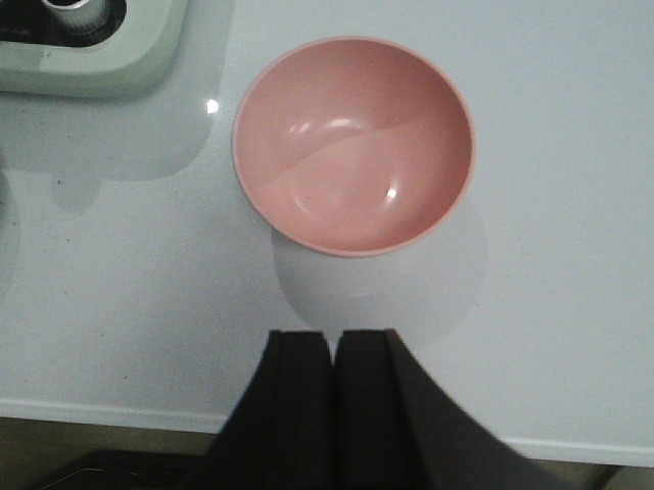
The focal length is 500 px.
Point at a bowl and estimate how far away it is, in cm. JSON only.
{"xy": [353, 148], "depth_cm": 32.2}
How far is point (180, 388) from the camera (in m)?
0.296
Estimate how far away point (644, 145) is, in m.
0.347
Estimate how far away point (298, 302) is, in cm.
31.2
